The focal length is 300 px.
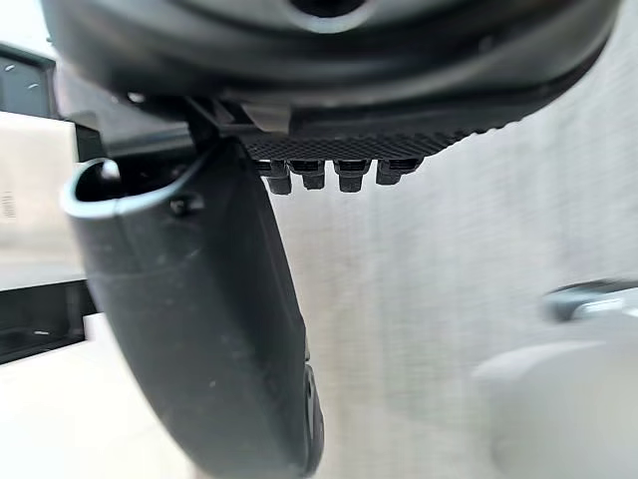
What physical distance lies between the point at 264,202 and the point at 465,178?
623 millimetres

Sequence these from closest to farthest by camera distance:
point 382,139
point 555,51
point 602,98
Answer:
point 555,51 → point 382,139 → point 602,98

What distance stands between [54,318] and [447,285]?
775 mm

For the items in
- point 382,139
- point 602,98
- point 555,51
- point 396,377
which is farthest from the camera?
point 396,377

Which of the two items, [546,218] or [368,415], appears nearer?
[546,218]

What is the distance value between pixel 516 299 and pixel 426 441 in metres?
0.387

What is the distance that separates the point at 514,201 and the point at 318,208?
440 millimetres

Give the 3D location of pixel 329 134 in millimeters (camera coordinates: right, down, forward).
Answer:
(1, -24, 66)

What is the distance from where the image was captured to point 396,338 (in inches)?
27.67

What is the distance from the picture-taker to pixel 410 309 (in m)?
0.680

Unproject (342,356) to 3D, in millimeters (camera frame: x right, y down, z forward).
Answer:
(46, 295, 785)

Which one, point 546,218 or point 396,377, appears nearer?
point 546,218

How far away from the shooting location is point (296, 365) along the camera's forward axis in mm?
68

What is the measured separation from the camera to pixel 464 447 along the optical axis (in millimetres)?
639

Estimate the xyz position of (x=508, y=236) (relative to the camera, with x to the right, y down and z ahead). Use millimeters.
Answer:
(351, -16, 568)

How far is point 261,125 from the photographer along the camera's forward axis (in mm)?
63

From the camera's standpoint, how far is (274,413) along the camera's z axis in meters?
0.060

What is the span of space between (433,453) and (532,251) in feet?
1.631

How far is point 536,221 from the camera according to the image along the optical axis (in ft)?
1.785

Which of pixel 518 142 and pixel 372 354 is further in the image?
pixel 372 354

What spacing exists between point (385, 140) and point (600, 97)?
2.111 ft

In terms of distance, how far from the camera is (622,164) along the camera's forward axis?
0.477 m

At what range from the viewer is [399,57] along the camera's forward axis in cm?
4.6
